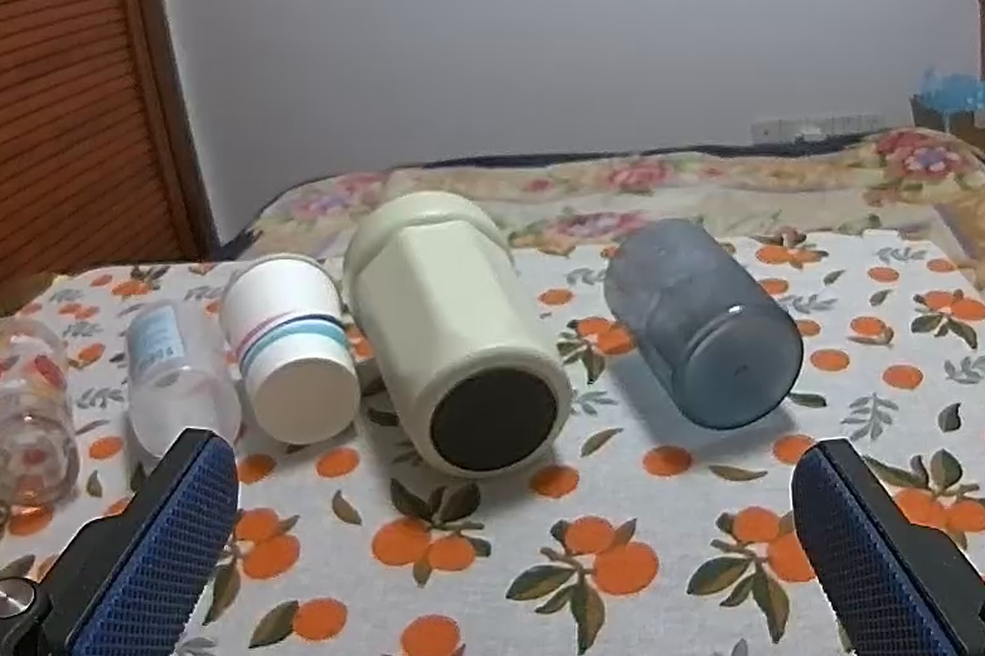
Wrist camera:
**With the camera held level facing south, which way from centre lies the blue translucent cup, east or west?
1: east
2: west**
2: west

**If the blue translucent cup were shoved to the right across the picture, would it head toward the edge or the middle?
1: the middle
2: the edge**
2: the edge

